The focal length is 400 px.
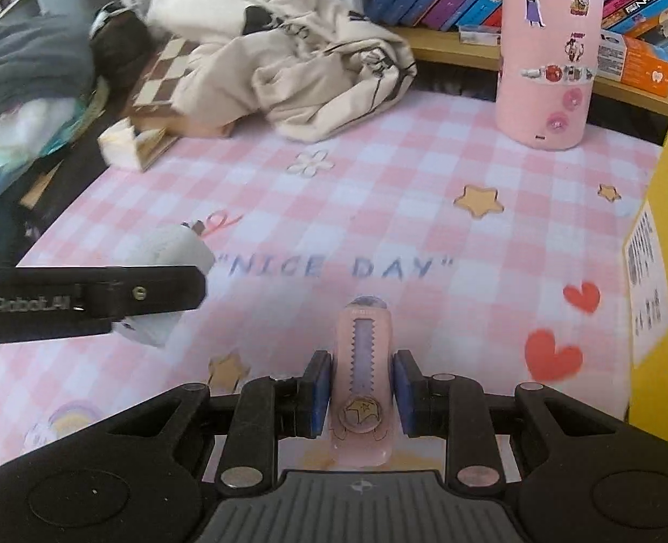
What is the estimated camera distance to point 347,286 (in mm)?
243

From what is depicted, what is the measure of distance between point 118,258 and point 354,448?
0.266 m

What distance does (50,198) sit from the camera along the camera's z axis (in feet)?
1.233

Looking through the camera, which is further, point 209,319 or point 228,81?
point 228,81

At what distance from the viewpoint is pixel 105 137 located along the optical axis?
37.3 cm

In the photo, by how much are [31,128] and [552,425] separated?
52.6 centimetres

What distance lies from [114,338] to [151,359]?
0.134ft

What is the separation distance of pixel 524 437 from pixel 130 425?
0.081m

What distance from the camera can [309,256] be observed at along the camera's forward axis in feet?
0.866

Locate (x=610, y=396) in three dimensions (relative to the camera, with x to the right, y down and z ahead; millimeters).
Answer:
(143, 67, 166)

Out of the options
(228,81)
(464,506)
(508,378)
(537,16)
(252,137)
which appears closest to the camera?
(464,506)

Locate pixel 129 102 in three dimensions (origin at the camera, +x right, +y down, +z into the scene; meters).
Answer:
(-0.240, -0.194, 0.395)

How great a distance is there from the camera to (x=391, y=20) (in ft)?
1.382

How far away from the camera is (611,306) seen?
0.199 meters

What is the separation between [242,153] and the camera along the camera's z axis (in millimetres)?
360

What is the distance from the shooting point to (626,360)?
0.176m

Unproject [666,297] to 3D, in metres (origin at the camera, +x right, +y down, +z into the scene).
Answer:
(0.158, 0.013, 0.144)

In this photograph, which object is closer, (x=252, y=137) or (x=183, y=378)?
(x=183, y=378)

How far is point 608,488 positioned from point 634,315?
0.187 m

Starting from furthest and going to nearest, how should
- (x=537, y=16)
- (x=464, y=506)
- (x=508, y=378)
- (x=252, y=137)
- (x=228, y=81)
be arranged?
(x=252, y=137) > (x=228, y=81) > (x=537, y=16) > (x=508, y=378) > (x=464, y=506)

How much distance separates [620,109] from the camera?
322 mm

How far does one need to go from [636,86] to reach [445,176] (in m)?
0.240

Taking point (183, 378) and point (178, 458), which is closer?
point (178, 458)
